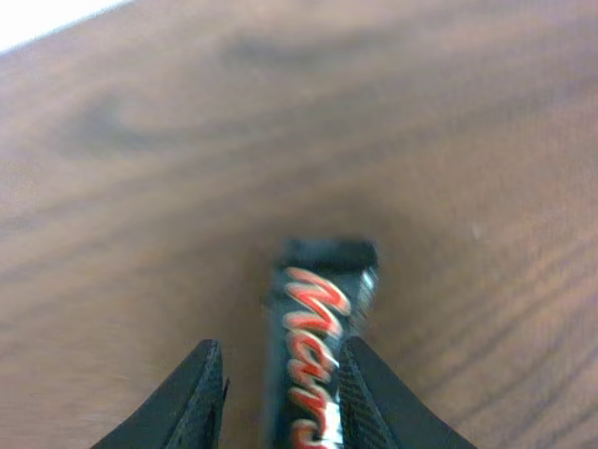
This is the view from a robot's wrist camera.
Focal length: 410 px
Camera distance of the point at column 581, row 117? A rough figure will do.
~15 cm
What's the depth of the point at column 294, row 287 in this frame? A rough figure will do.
~11 cm
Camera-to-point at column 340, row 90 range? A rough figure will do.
~17 cm
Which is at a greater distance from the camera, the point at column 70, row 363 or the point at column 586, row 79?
The point at column 586, row 79
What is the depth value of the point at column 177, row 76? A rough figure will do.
~18 cm
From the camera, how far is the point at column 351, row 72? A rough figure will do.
~17 cm
